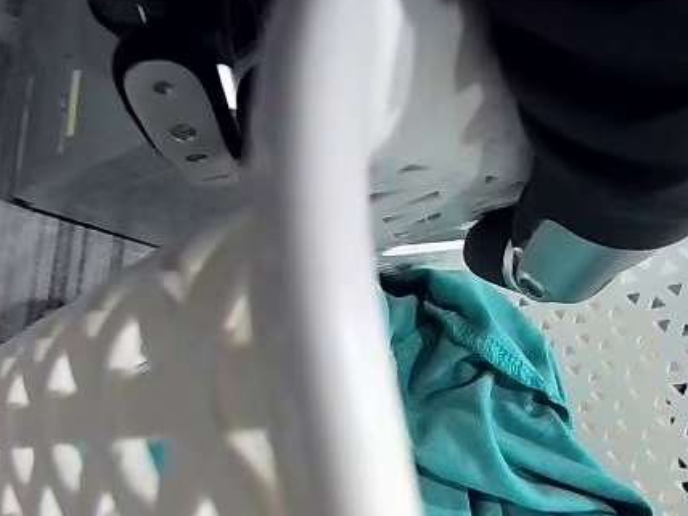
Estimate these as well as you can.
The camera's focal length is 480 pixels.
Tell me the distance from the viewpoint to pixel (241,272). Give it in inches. Approximately 2.5 in.
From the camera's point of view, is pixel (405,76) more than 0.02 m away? Yes.
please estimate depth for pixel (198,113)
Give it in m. Approximately 0.100 m.
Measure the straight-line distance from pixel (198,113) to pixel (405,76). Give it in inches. Approximately 2.1 in.
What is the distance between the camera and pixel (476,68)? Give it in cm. Approximately 6.5 cm.
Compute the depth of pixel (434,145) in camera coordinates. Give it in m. Approximately 0.073 m.
